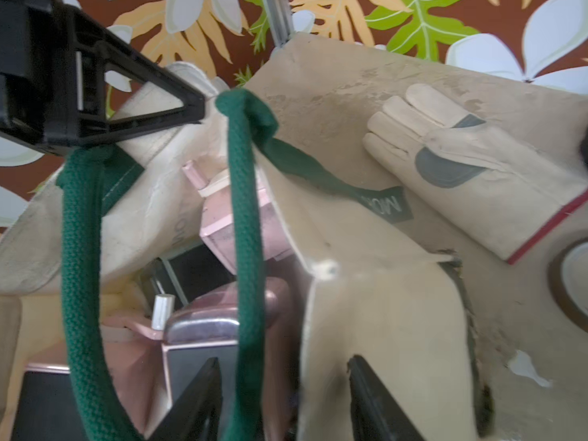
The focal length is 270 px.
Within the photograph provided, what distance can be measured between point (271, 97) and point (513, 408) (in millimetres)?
509

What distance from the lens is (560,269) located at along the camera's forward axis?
26.3 cm

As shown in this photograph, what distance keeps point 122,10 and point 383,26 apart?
426 millimetres

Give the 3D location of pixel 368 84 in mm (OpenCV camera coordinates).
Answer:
(125, -214, 457)

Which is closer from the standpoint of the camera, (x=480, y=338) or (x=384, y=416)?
(x=384, y=416)

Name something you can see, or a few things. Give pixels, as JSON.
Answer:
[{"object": "green handle", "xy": [245, 236]}]

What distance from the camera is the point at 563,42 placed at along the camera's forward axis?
0.345m

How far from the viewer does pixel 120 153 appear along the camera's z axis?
163 mm

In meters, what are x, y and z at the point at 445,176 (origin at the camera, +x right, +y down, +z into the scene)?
(0.185, -0.051, 0.338)

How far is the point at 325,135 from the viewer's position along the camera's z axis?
1.404 ft

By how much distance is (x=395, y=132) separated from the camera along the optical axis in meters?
0.381

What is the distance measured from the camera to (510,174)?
1.041 ft

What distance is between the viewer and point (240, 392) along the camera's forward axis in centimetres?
9.1

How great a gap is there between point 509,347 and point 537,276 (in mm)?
73

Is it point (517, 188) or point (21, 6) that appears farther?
point (517, 188)

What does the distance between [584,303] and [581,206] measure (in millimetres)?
97

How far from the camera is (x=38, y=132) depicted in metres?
0.127
